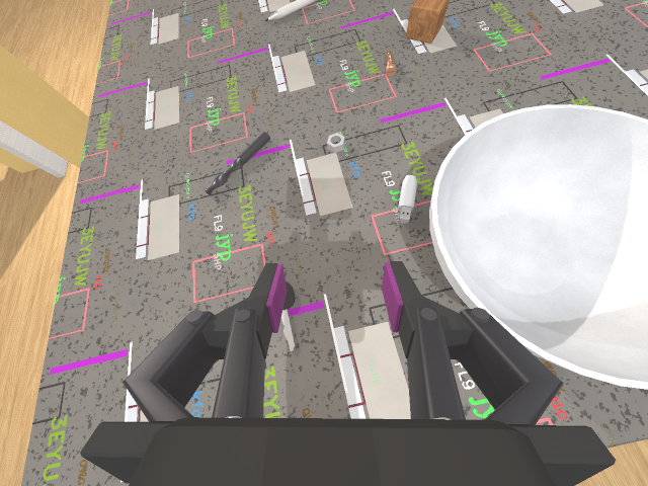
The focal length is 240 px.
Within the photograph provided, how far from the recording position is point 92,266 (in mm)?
234

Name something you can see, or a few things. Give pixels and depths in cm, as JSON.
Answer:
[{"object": "plug", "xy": [407, 197], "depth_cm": 20.7}, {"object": "nut", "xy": [334, 140], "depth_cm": 24.9}, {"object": "bolt", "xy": [390, 67], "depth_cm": 26.4}, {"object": "bowl", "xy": [553, 234], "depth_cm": 19.0}, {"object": "block", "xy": [425, 19], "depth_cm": 26.7}, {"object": "key", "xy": [286, 316], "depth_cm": 19.4}]

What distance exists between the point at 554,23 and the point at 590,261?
0.28 metres

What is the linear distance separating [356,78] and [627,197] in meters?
0.26

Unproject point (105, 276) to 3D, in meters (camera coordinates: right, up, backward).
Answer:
(-0.205, -0.032, -0.229)

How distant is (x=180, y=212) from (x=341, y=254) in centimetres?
16.8

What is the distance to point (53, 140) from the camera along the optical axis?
1079 millimetres

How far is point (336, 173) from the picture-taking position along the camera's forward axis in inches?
9.37

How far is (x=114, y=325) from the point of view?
0.21 metres

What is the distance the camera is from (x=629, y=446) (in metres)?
0.74

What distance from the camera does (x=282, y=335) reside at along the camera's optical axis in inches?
7.54

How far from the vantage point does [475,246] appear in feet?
0.64

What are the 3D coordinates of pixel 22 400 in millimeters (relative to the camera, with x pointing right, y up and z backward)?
(-1241, -648, -1001)

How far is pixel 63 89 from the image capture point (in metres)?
1.72

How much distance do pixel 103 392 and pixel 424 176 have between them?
0.32 m

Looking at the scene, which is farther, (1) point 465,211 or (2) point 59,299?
(2) point 59,299

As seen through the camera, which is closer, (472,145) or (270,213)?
(472,145)

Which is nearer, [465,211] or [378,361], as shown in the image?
[378,361]
